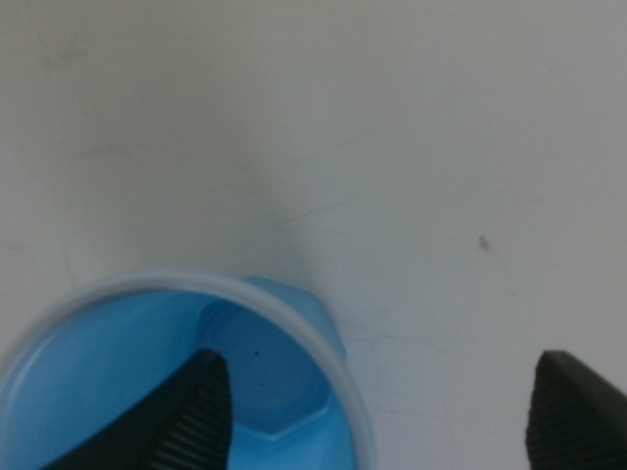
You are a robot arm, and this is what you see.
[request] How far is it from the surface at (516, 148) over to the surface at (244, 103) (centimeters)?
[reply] 8.3 cm
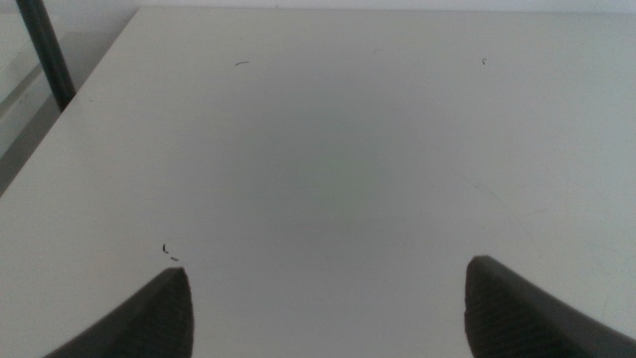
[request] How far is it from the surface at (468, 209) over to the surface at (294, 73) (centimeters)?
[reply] 23.3 cm
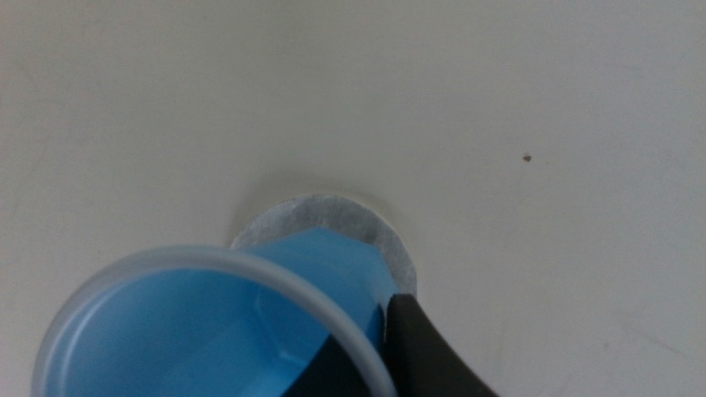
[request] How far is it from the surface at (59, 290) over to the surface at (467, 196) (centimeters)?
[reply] 20.0 cm
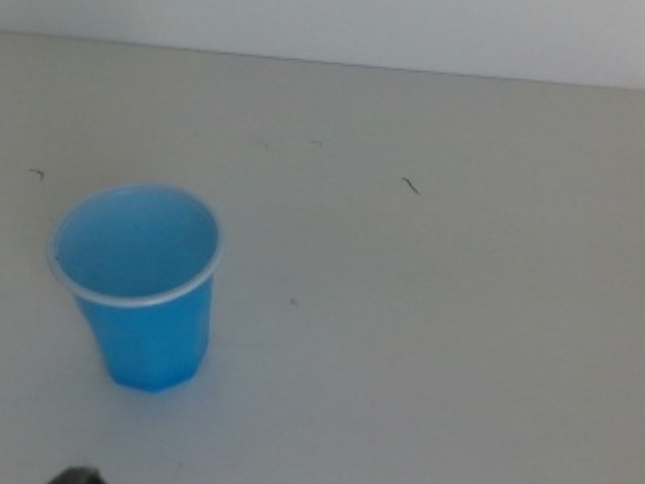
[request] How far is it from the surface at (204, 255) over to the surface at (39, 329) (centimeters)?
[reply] 10.8 cm
